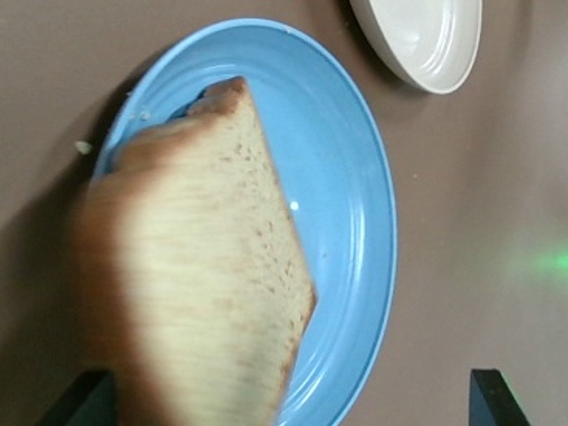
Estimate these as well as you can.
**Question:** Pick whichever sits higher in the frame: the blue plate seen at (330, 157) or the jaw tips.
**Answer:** In the frame, the blue plate seen at (330, 157) appears higher than the jaw tips.

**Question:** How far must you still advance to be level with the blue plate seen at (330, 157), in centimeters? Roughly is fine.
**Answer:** Roughly 18 cm.

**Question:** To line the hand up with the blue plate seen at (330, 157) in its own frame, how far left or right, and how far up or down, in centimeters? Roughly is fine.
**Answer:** Move 1 cm right and 5 cm up.

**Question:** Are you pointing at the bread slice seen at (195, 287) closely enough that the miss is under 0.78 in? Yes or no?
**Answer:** no

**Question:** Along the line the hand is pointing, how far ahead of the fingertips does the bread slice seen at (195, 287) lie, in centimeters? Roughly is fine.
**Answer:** 4 cm in the pointing direction.

